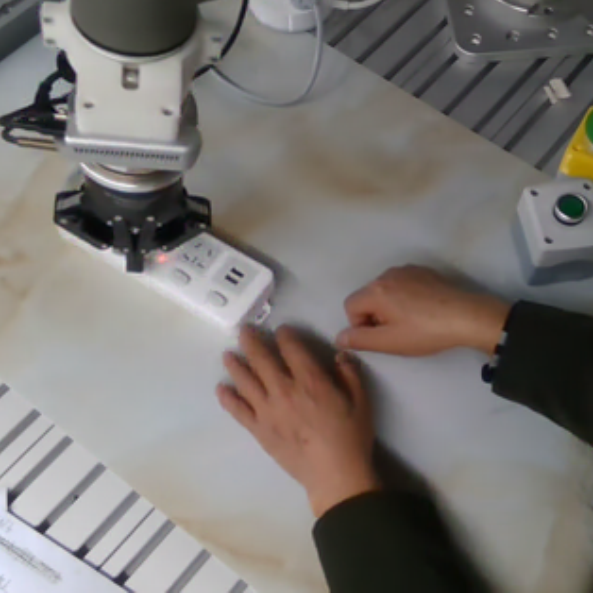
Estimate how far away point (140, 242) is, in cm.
73.7
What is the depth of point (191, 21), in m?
0.54
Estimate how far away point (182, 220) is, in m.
0.73
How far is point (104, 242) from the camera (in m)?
0.73
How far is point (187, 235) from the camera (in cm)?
73.3
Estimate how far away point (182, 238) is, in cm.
73.7
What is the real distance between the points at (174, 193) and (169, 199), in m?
0.007
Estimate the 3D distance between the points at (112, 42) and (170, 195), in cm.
16.9
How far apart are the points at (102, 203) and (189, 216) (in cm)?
8.6
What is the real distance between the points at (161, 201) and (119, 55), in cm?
15.6
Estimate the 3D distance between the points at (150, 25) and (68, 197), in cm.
23.7
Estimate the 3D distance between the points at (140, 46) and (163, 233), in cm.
25.5
